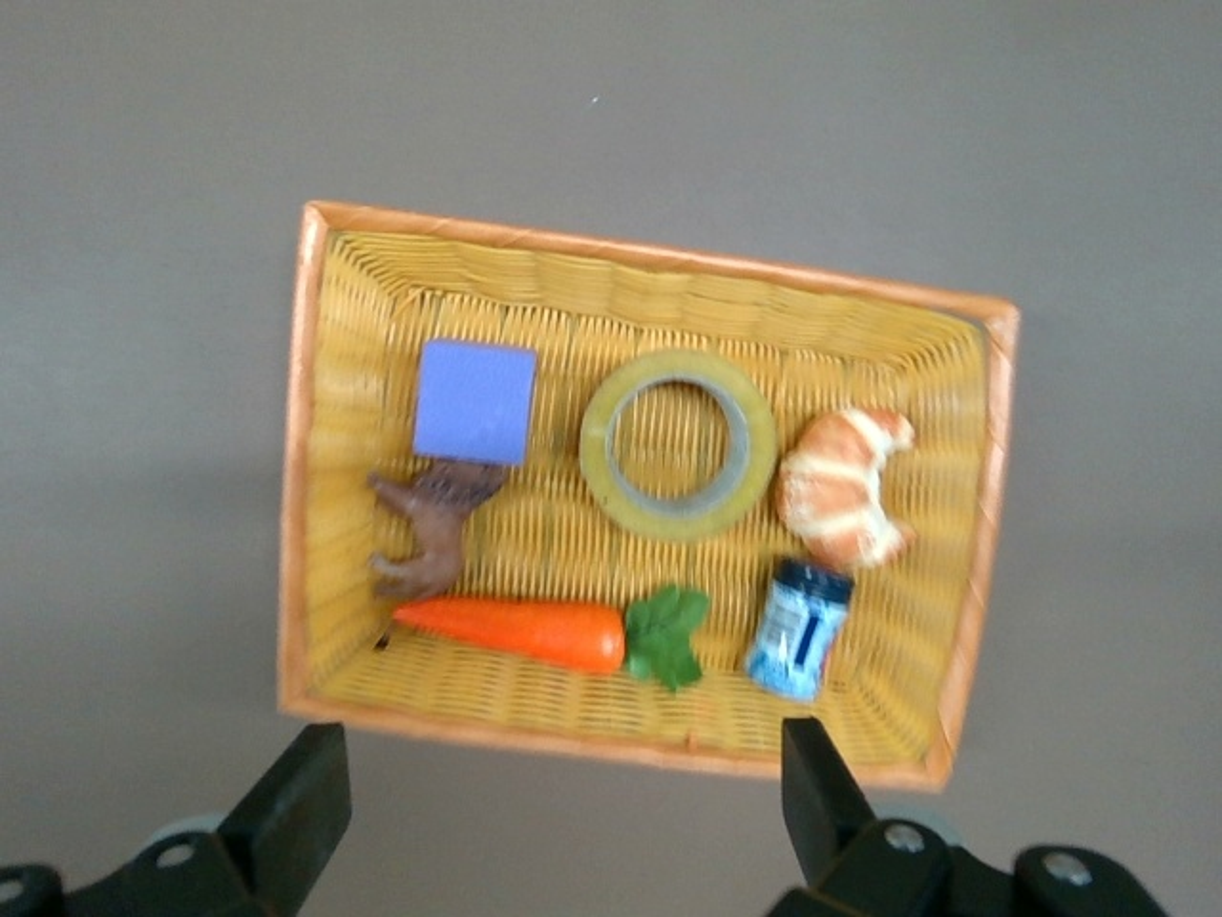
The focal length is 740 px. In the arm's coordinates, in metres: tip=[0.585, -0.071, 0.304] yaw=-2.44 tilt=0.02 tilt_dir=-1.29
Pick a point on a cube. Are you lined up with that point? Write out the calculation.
Cube: pixel (476, 402)
Where the gripper would land: (589, 512)
Error right in the image ≈ -0.058 m
Error up in the image ≈ 0.070 m
Image right, in the arm's axes = (cos(yaw), sin(yaw)) = (cos(-2.44), sin(-2.44)) = (-0.764, -0.645)
Image up, in the arm's axes = (-sin(yaw), cos(yaw)) = (0.645, -0.764)
Move = error right × image right + error up × image up = -0.058 × (-0.764, -0.645) + 0.070 × (0.645, -0.764) = (0.089, -0.016) m
Goal = tip + move = (0.585, -0.071) + (0.089, -0.016) = (0.674, -0.087) m
Length of the move = √(0.089² + (-0.016)²) = 0.090 m
Lined up (within 0.02 m)? 0.090 ≥ 0.02, so no
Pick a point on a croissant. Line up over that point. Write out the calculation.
Croissant: pixel (846, 484)
Where the gripper would land: (589, 512)
Error right in the image ≈ 0.151 m
Error up in the image ≈ 0.020 m
Image right, in the arm's axes = (cos(yaw), sin(yaw)) = (cos(-2.44), sin(-2.44)) = (-0.764, -0.645)
Image up, in the arm's axes = (-sin(yaw), cos(yaw)) = (0.645, -0.764)
Move = error right × image right + error up × image up = 0.151 × (-0.764, -0.645) + 0.020 × (0.645, -0.764) = (-0.102, -0.113) m
Goal = tip + move = (0.585, -0.071) + (-0.102, -0.113) = (0.483, -0.184) m
Length of the move = √((-0.102)² + (-0.113)²) = 0.152 m
Lined up before the move (within 0.02 m)? 0.152 ≥ 0.02, so no
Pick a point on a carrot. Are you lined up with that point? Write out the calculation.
Carrot: pixel (512, 633)
Where the gripper would land: (589, 512)
Error right in the image ≈ -0.046 m
Error up in the image ≈ -0.068 m
Image right, in the arm's axes = (cos(yaw), sin(yaw)) = (cos(-2.44), sin(-2.44)) = (-0.764, -0.645)
Image up, in the arm's axes = (-sin(yaw), cos(yaw)) = (0.645, -0.764)
Move = error right × image right + error up × image up = -0.046 × (-0.764, -0.645) + (-0.068) × (0.645, -0.764) = (-0.009, 0.082) m
Goal = tip + move = (0.585, -0.071) + (-0.009, 0.082) = (0.576, 0.011) m
Length of the move = √((-0.009)² + 0.082²) = 0.082 m
Lined up (within 0.02 m)? 0.082 ≥ 0.02, so no
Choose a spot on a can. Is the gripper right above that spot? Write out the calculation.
Can: pixel (797, 629)
Where the gripper would land: (589, 512)
Error right in the image ≈ 0.123 m
Error up in the image ≈ -0.066 m
Image right, in the arm's axes = (cos(yaw), sin(yaw)) = (cos(-2.44), sin(-2.44)) = (-0.764, -0.645)
Image up, in the arm's axes = (-sin(yaw), cos(yaw)) = (0.645, -0.764)
Move = error right × image right + error up × image up = 0.123 × (-0.764, -0.645) + (-0.066) × (0.645, -0.764) = (-0.137, -0.029) m
Goal = tip + move = (0.585, -0.071) + (-0.137, -0.029) = (0.448, -0.100) m
Length of the move = √((-0.137)² + (-0.029)²) = 0.140 m
Lined up (within 0.02 m)? 0.140 ≥ 0.02, so no
